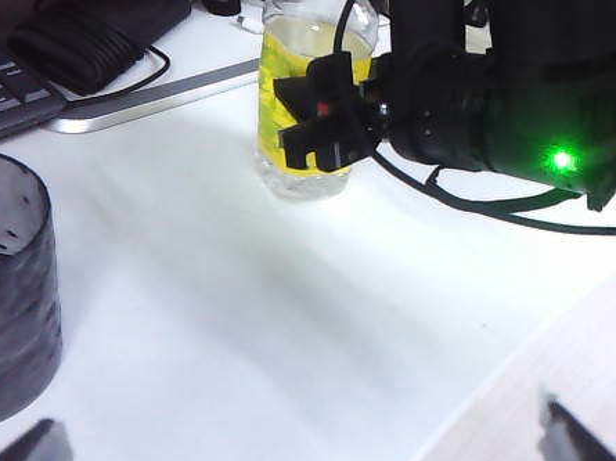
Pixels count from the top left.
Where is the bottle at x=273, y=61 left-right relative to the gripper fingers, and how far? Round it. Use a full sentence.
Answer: The side-to-side move that centers the gripper on the bottle at x=273, y=61 is 4 cm left.
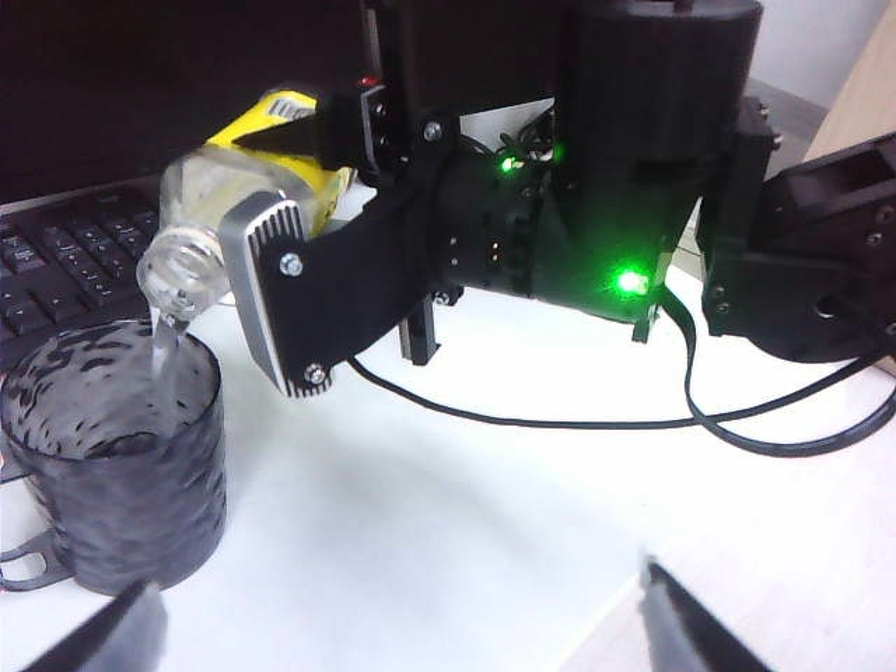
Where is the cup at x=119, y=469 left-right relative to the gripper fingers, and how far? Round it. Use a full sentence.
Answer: The side-to-side move that centers the gripper on the cup at x=119, y=469 is 11 cm left.
